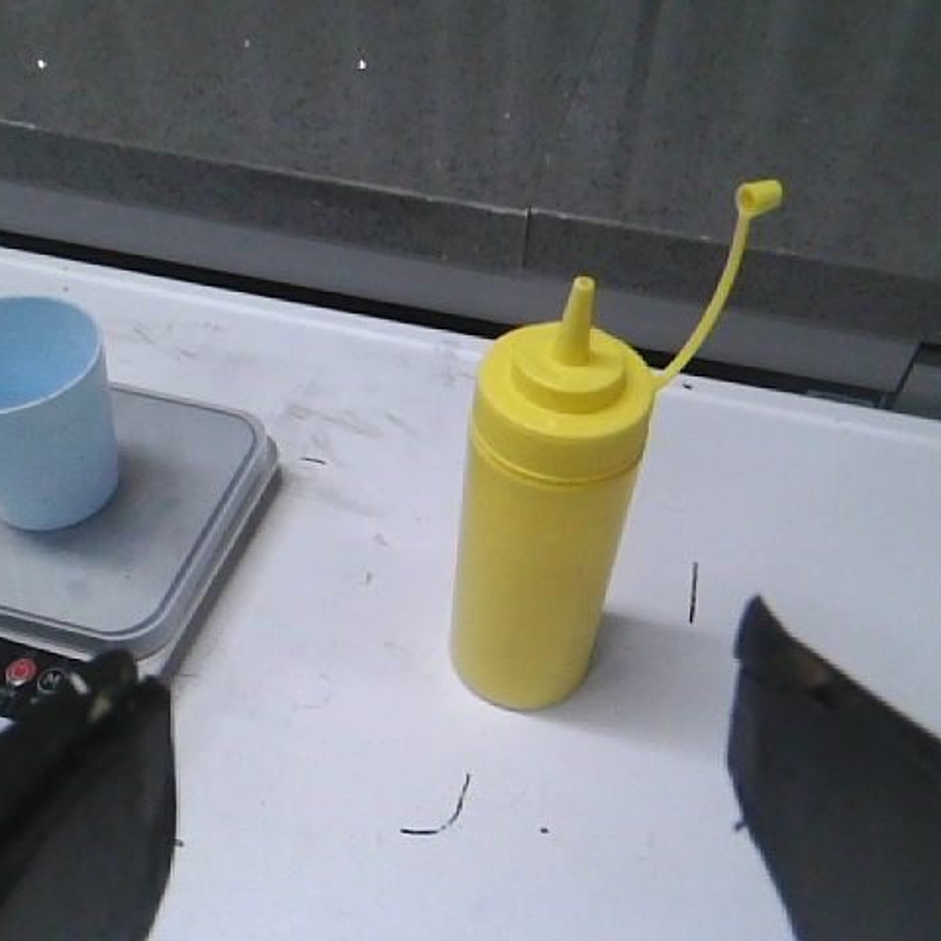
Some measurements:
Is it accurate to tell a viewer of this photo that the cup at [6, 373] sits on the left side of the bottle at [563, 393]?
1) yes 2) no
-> 1
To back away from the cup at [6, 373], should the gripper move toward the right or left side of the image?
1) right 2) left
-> 1
